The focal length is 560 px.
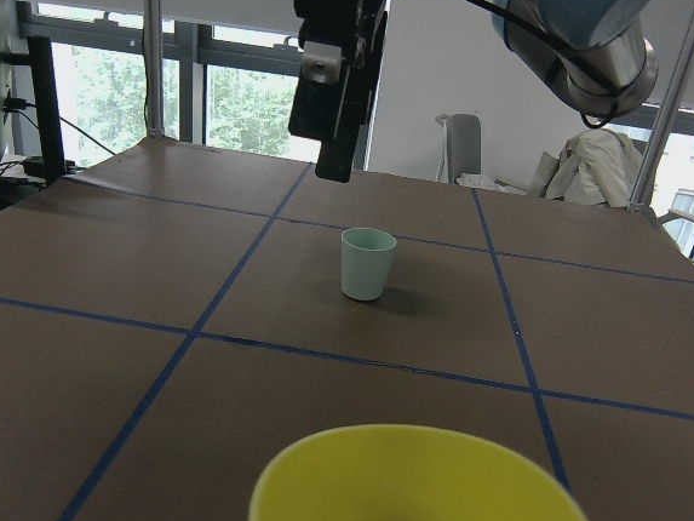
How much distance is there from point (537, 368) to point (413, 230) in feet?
1.398

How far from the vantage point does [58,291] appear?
0.703 metres

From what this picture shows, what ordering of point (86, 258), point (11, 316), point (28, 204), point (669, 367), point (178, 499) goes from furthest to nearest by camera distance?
point (28, 204) > point (86, 258) > point (669, 367) > point (11, 316) > point (178, 499)

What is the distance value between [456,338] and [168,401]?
36.3 cm

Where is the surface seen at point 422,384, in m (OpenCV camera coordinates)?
(0.084, 0.139, 0.625)

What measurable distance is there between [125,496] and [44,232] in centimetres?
53.5

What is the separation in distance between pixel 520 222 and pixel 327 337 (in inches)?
25.66

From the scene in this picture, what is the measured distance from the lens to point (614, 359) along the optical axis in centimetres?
73.1

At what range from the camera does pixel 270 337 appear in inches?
26.37

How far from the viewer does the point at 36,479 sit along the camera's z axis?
17.61 inches

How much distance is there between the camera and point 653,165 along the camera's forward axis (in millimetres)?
1318

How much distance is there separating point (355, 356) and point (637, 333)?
0.436 metres

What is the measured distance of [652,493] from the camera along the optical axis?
0.518 meters

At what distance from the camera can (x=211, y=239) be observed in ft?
2.947

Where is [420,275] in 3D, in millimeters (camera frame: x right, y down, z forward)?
(116, 24, 882)

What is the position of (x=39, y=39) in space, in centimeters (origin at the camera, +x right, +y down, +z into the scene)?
(-58.1, -41.8, 107.4)

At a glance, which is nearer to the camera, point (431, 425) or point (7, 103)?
point (431, 425)

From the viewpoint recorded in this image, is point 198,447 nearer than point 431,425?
Yes

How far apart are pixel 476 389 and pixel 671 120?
0.980 m

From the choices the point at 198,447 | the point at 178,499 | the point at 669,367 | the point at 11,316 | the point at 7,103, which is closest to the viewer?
the point at 178,499

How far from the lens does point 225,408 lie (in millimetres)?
549

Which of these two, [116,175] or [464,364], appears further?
[116,175]

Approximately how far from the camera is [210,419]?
1.748 feet
